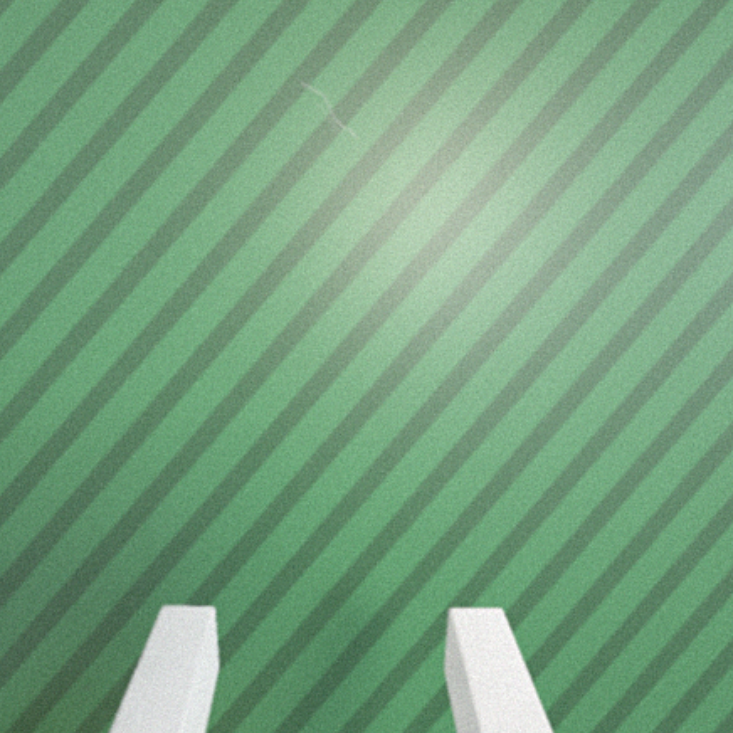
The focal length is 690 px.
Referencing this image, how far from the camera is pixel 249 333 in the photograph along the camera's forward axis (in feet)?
0.468

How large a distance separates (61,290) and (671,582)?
0.476 ft

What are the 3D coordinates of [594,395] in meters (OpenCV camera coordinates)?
(0.049, 0.006, 0.151)

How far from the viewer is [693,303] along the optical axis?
6.04 inches

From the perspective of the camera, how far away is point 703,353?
154 millimetres

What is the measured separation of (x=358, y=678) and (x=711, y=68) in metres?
0.151

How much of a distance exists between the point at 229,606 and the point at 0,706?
0.170 feet

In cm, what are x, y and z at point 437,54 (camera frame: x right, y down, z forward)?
(1.5, -6.5, 14.6)

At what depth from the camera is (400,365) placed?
146 millimetres

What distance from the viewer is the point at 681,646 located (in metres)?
0.155

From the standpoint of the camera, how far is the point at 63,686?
0.140 metres

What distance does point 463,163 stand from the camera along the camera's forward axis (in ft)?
0.482

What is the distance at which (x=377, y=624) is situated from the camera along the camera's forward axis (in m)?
0.147

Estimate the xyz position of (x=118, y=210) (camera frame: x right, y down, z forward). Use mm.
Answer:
(-51, -32, 139)

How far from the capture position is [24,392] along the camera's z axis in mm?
138

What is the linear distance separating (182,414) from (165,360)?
12mm
